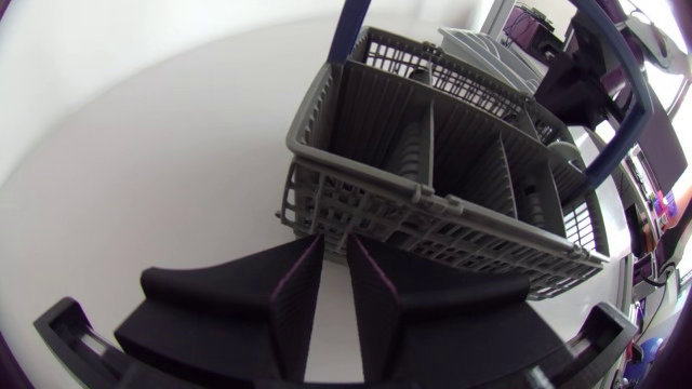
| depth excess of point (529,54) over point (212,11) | 0.525 metres |
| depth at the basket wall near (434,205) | 0.080 metres |
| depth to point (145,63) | 0.296 metres |
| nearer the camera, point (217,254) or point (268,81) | point (217,254) |
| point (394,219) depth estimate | 0.098 metres |
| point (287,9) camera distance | 0.422 metres |
